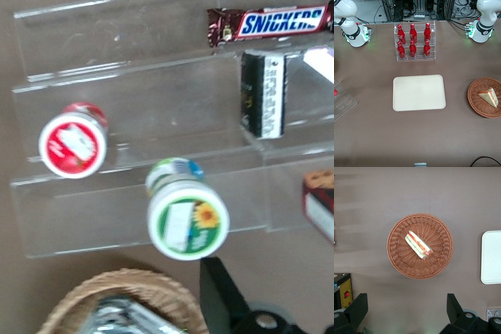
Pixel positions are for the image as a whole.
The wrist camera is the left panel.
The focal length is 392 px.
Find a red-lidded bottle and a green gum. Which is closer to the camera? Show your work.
Red-lidded bottle: pixel (72, 142), depth ≈ 32.2 cm
Green gum: pixel (186, 217), depth ≈ 26.6 cm
Comparison: 26.6 < 32.2
Closer to the camera: green gum
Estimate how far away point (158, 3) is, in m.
0.459
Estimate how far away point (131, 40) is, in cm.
47.0
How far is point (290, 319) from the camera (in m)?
0.543
